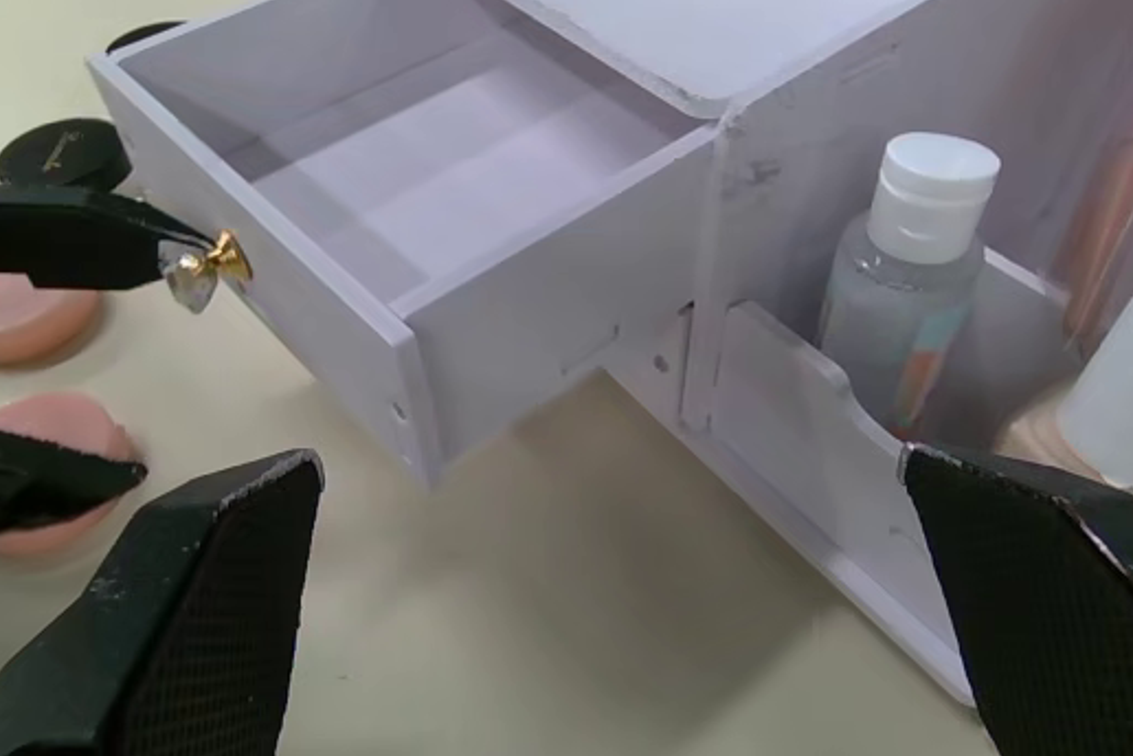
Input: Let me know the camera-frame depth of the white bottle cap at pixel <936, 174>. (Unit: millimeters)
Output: 171 millimeters
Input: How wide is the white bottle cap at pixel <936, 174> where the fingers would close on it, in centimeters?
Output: 2.1 centimeters
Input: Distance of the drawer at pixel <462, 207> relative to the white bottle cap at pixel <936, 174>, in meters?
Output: 0.120 meters
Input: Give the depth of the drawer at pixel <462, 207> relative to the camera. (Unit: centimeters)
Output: 23.7 centimeters
